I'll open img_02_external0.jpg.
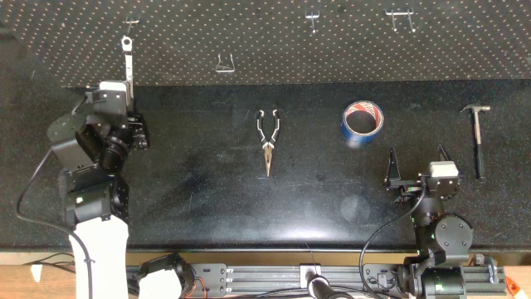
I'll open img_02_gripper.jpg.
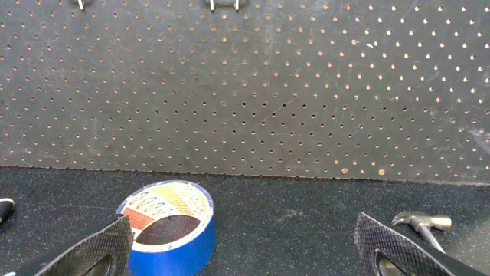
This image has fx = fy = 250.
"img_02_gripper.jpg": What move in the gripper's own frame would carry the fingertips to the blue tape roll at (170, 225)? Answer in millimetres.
86 millimeters left, 145 millimeters down, 129 millimeters forward

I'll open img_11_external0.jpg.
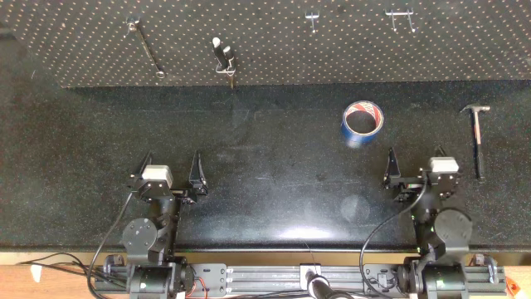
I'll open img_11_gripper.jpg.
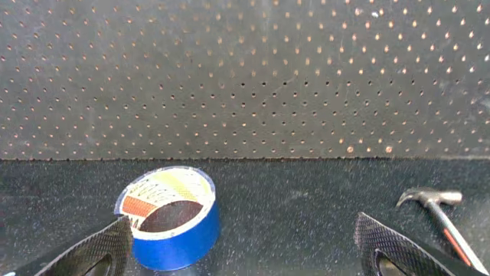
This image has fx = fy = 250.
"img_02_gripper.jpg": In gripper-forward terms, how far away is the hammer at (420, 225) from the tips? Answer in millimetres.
118 millimeters

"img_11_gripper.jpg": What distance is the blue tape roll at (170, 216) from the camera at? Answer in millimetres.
275 millimeters

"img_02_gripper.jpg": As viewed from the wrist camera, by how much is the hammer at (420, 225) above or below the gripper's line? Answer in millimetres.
128 millimeters down

